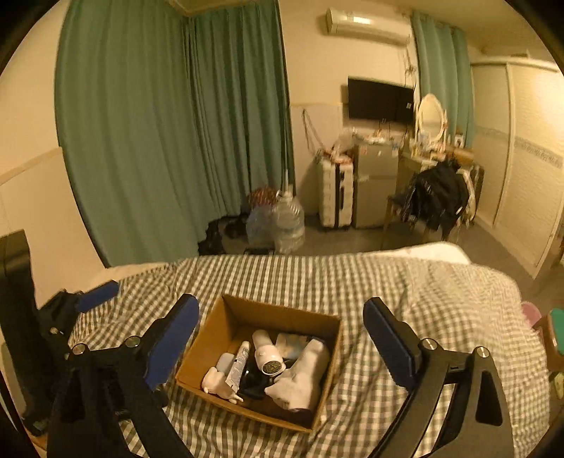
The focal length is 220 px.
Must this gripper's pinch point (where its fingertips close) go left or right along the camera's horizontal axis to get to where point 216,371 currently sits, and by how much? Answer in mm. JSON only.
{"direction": "left", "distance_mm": 119}

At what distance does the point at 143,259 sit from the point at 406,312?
4.245ft

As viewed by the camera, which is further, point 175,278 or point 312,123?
point 312,123

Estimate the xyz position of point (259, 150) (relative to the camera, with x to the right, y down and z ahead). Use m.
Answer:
(-0.229, -0.909, 2.161)

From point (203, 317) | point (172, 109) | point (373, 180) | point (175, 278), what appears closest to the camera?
point (203, 317)

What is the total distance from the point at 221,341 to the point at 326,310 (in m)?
0.23

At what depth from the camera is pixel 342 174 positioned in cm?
170.8

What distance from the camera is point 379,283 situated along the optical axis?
1.512ft

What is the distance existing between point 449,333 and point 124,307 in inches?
26.22

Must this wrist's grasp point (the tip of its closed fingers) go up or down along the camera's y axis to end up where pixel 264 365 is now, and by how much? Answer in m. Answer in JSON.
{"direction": "down", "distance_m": 0.171}

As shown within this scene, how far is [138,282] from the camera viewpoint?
1.454 feet

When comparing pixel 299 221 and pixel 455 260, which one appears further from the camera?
pixel 299 221

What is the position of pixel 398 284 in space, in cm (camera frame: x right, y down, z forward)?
(27.3, 11.2, 44.9)

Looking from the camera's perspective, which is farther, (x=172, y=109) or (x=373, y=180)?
(x=373, y=180)

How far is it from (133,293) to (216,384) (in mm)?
290

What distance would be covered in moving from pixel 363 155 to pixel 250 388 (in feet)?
5.95

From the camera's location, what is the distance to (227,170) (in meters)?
2.20

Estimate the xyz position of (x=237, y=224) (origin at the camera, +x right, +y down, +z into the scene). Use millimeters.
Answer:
(-457, -128, 2233)

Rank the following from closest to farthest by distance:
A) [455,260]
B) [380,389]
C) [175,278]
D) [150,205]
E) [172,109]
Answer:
[380,389]
[175,278]
[455,260]
[150,205]
[172,109]

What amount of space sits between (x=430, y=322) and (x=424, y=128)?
2.28 metres

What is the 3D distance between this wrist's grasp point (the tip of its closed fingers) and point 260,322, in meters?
0.30

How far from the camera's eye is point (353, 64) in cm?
154.5

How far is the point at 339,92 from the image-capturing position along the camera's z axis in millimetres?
1717

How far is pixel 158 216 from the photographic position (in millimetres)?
1272

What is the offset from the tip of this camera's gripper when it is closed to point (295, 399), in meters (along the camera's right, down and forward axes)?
(0.019, 0.191, 0.112)

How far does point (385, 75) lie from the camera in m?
1.56

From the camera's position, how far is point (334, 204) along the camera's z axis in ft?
6.10
